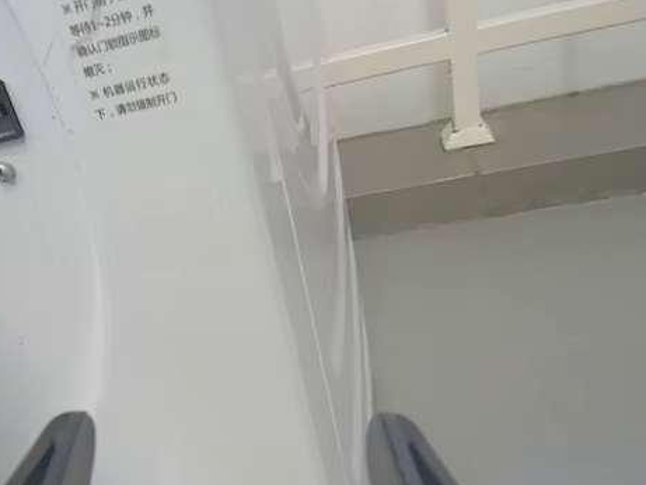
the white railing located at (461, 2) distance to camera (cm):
95.2
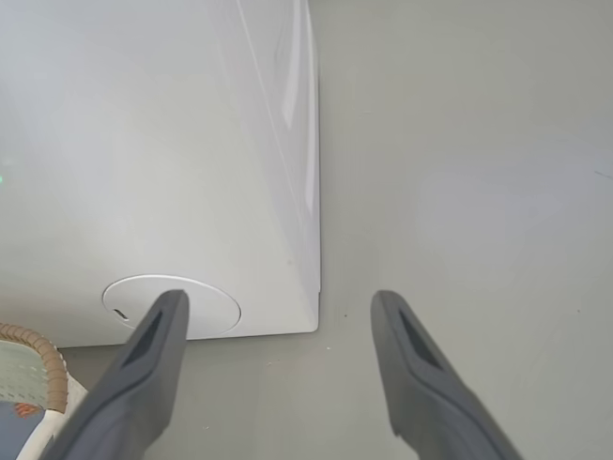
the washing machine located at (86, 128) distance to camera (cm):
20.0
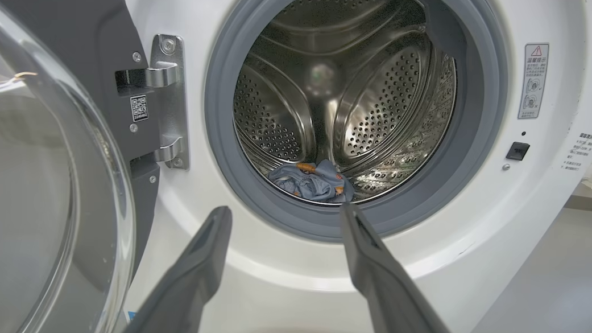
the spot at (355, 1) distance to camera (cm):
50.9
